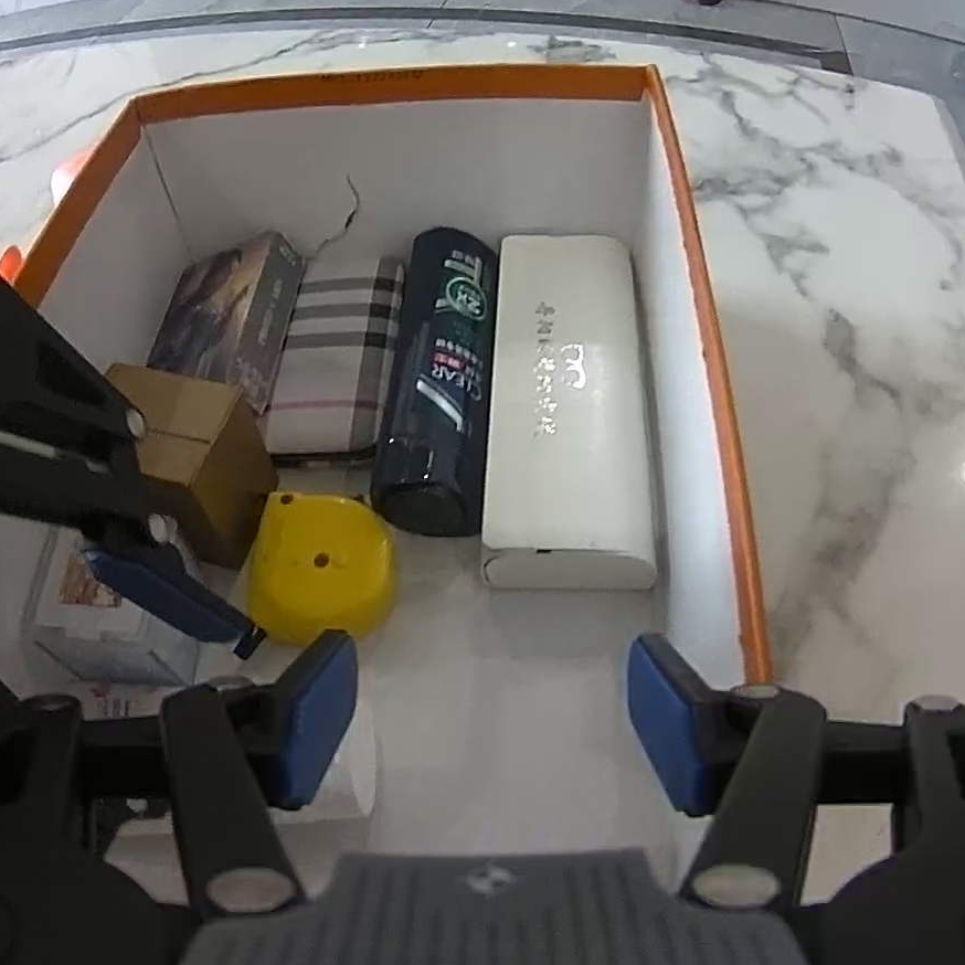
Input: Which is the more distant of the white marble table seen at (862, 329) and the brown carton?
Output: the white marble table
Input: Camera-to-white case range (m)?
Output: 0.300m
Input: closer to camera: the picture box or the yellow tape measure?
Output: the yellow tape measure
Input: Quick check: the dark bottle wider than 0.017m?
Output: yes
Input: How much distance lies between the dark bottle seen at (443, 384) and the plaid pouch seen at (338, 351), point to point (m)?
Output: 0.055m
